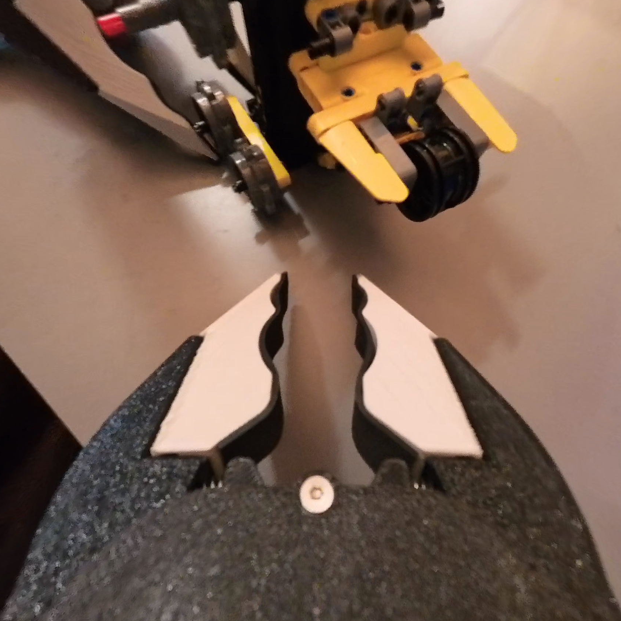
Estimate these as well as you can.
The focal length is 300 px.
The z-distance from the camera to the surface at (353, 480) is 13.9 cm.
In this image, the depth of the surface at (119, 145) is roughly 20.1 cm.
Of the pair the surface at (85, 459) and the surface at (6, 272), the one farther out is the surface at (6, 272).
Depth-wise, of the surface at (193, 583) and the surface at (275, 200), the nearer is the surface at (193, 583).
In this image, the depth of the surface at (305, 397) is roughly 15.1 cm.
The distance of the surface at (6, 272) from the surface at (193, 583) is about 21.2 cm.
